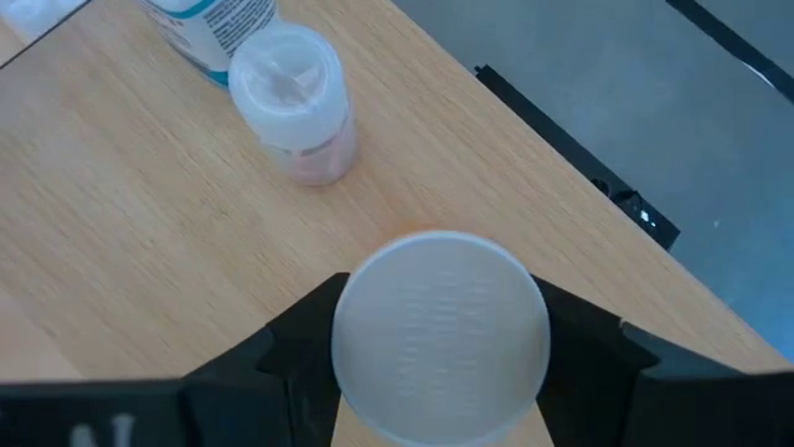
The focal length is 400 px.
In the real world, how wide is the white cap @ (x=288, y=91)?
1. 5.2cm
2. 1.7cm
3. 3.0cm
3

